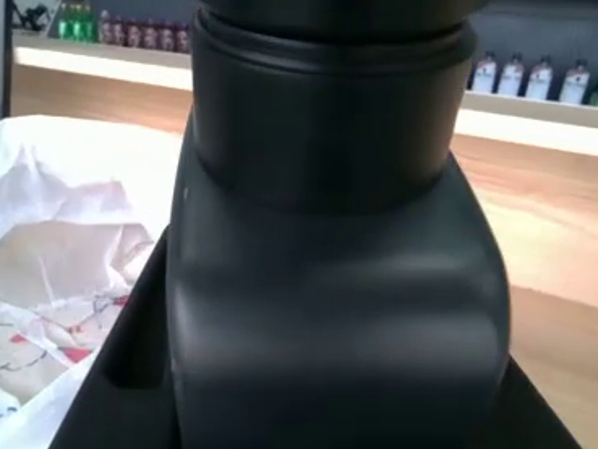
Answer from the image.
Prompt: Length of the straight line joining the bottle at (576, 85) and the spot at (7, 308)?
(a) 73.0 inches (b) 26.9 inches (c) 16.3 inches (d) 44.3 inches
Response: (a)

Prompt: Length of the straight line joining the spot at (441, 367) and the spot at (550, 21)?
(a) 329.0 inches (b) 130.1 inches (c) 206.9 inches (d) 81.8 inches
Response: (d)

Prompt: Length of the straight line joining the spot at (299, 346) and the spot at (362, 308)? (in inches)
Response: 0.3 inches.

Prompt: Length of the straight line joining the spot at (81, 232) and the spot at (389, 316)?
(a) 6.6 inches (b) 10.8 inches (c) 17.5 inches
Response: (c)

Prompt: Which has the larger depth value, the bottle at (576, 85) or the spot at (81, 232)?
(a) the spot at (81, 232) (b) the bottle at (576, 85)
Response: (b)

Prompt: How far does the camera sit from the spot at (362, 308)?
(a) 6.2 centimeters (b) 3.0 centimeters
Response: (a)

